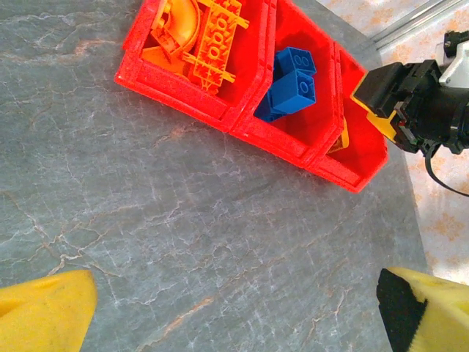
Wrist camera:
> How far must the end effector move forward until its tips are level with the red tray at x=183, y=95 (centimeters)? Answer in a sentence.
The approach depth from the fingertips to the red tray at x=183, y=95 is about 20.3 cm.
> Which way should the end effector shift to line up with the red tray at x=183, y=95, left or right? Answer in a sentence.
Relative to my fingers, the red tray at x=183, y=95 is on my left.
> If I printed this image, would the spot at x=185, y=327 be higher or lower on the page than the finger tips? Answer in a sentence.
The spot at x=185, y=327 is lower in the image.
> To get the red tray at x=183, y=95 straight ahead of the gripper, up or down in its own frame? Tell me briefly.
It's up in the gripper's frame.
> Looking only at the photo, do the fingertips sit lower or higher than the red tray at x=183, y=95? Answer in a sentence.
In the photo, the fingertips appear lower than the red tray at x=183, y=95.
